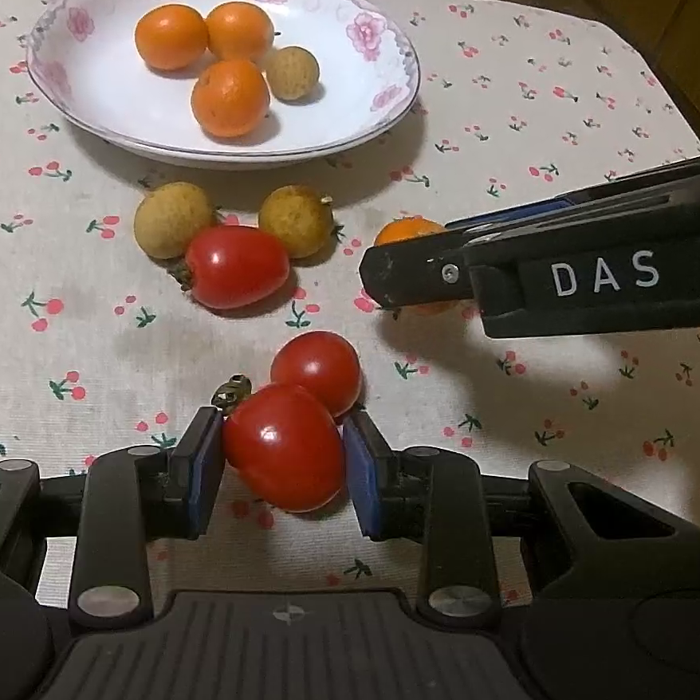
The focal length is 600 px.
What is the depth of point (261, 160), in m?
0.21
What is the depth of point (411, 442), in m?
0.19
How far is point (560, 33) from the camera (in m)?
0.38
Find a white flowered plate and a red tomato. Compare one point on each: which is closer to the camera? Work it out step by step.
White flowered plate: at (83, 61), depth ≈ 26.8 cm
Red tomato: at (282, 442), depth ≈ 14.0 cm
Depths: 14.0 < 26.8
Closer: red tomato
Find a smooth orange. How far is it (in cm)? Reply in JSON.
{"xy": [171, 36], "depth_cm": 26.3}
